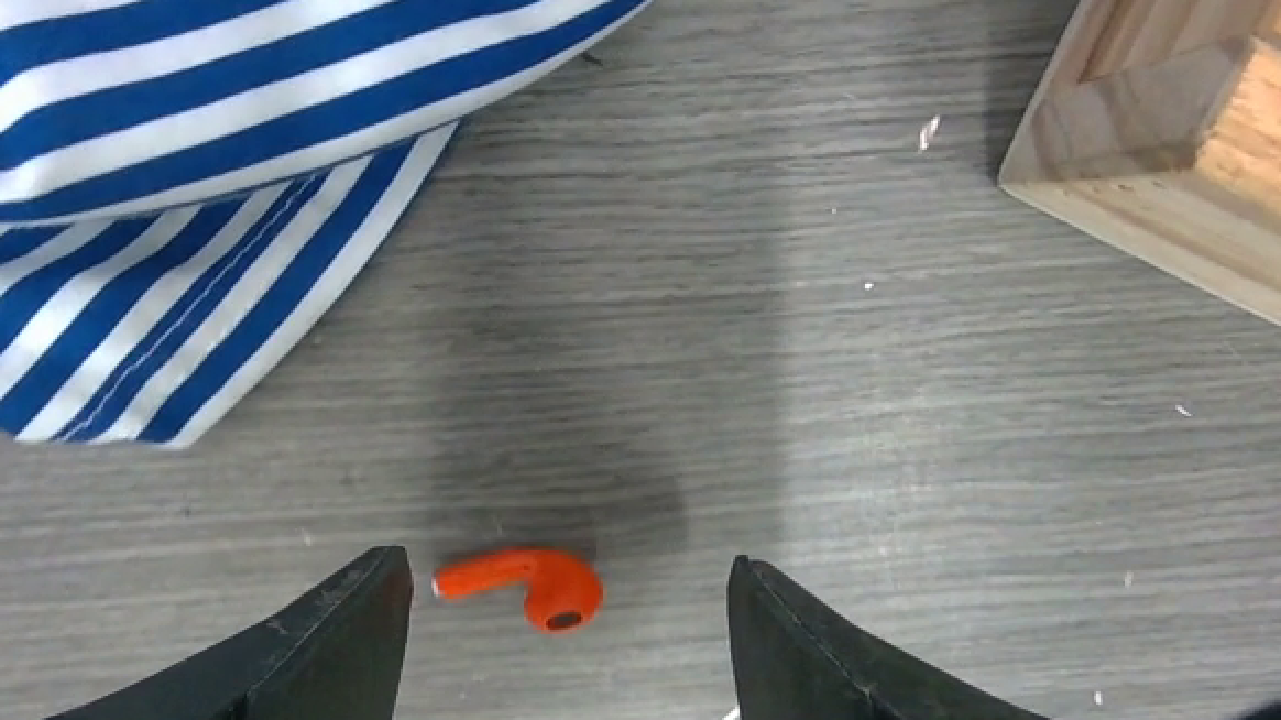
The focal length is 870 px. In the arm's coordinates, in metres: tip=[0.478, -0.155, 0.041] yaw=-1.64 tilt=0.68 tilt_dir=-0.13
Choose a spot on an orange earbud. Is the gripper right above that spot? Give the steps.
Orange earbud: pixel (564, 582)
Where the gripper would land: (561, 546)
Offset right in the picture ~ 0.000 m
Offset up in the picture ~ -0.006 m
Picture right, in the arm's axes = (cos(yaw), sin(yaw)) = (cos(-1.64), sin(-1.64)) = (-0.069, -0.998)
Picture up, in the arm's axes = (-sin(yaw), cos(yaw)) = (0.998, -0.069)
Move = offset right * picture right + offset up * picture up = 0.000 * (-0.069, -0.998) + (-0.006) * (0.998, -0.069) = (-0.006, 0.000) m
Goal = tip + move = (0.478, -0.155) + (-0.006, 0.000) = (0.472, -0.155) m
Length of the move = sqrt((-0.006)**2 + 0.000**2) = 0.006 m
Lined up (within 0.02 m)? 0.006 < 0.02, so yes
